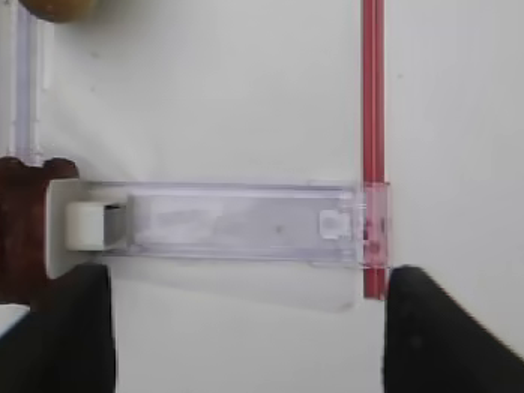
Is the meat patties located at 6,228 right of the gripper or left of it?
Left.
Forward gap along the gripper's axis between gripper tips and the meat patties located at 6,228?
Around 156 mm.
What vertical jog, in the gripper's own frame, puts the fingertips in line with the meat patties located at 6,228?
Down: 72 mm.
